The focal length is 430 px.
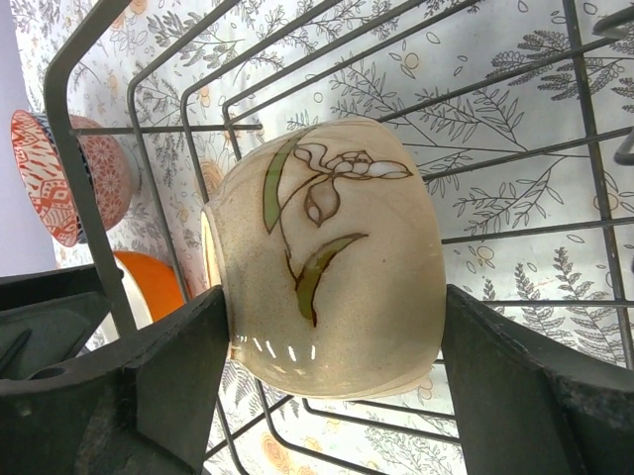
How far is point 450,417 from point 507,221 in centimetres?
12.2

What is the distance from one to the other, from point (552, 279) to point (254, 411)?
28.7cm

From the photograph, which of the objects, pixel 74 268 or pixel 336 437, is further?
pixel 336 437

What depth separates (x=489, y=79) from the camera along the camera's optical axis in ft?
0.600

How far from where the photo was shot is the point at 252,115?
0.948 feet

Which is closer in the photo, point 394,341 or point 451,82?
point 394,341

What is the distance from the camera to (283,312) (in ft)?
0.423

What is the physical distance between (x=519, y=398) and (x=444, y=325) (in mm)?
56

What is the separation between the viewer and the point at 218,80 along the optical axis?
0.993 ft

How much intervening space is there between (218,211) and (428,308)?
7.4cm

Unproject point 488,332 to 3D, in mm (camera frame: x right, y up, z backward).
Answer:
(40, -22, -97)

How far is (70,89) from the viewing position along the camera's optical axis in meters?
0.462

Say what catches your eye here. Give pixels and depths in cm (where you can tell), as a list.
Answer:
- orange bowl [151, 282]: 35.8 cm
- beige bowl [329, 257]: 12.5 cm
- pink-red patterned bowl [61, 178]

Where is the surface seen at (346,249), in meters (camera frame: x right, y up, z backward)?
(0.009, -0.004, -0.125)

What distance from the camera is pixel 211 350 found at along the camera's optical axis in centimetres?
12.4

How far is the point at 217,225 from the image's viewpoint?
14.1 centimetres

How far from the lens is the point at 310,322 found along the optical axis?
0.416 ft

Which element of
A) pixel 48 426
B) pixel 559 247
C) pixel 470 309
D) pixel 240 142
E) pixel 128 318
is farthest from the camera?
pixel 240 142
